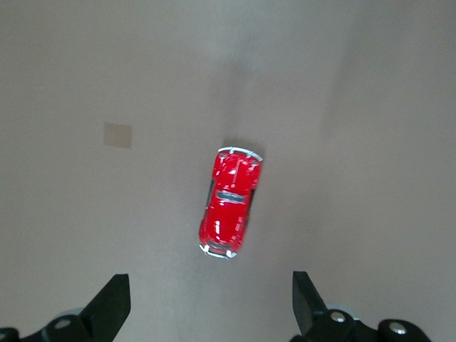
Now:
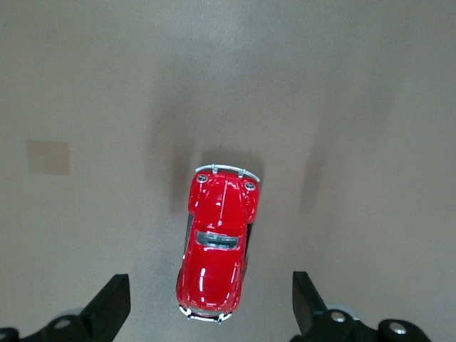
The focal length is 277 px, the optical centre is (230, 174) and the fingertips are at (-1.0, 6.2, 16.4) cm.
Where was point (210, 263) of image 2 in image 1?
[224, 212]
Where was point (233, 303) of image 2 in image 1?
[237, 243]
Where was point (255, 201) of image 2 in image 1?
[258, 174]
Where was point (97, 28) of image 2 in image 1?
[159, 50]
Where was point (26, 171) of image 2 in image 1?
[102, 144]
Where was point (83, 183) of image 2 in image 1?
[140, 155]
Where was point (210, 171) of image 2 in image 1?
[228, 151]
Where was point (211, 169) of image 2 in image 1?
[229, 150]
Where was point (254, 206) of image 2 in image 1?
[256, 177]
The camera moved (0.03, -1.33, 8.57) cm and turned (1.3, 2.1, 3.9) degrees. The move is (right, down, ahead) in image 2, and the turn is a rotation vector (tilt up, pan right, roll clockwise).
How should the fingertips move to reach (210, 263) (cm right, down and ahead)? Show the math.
Match in image 1: (224, 212)
Lens distortion: small
Without the rotation = (224, 212) rotated by (-1.3, -2.1, -3.9) degrees = (217, 219)
Shift in y = 219 - 263 = -44 px
Pixels from centre = 219 - 174 = 45 px
Depth = (focal length * move down - pixels from centre * move ahead) / shift = (277 * (-1.33) - 45 * 8.57) / (-44) = (-368.41 - 385.65) / (-44) = -754.06 / (-44) = 17.1 cm
Right of the camera = (x - centre x) * depth / focal length = (210 - 230) * 17.1 / 277 = -1.2 cm
Down from the camera = (y - centre y) * depth / focal length = (263 - 174) * 17.1 / 277 = 5.5 cm
Offset = (right, down, depth) - fingertips = (-1.2, 5.5, 17.1) - (-1.0, 6.2, 16.4) = (-0.2, -0.7, 0.7) cm
If I closed now, would that point be between the fingertips? maybe
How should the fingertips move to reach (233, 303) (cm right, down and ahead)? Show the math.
Match in image 1: (237, 243)
Lens distortion: small
Without the rotation = (237, 243) rotated by (-1.3, -2.1, -3.9) degrees = (232, 249)
Shift in y = 249 - 303 = -54 px
Pixels from centre = 249 - 174 = 75 px
Depth = (focal length * move down - pixels from centre * move ahead) / shift = (277 * (-1.33) - 75 * 8.57) / (-54) = (-368.41 - 642.75) / (-54) = -1011.16 / (-54) = 18.7 cm
Right of the camera = (x - centre x) * depth / focal length = (233 - 230) * 18.7 / 277 = 0.2 cm
Down from the camera = (y - centre y) * depth / focal length = (303 - 174) * 18.7 / 277 = 8.7 cm
Offset = (right, down, depth) - fingertips = (0.2, 8.7, 18.7) - (-1.0, 6.2, 16.4) = (1.2, 2.5, 2.3) cm
If I closed now, would that point be between the fingertips? no
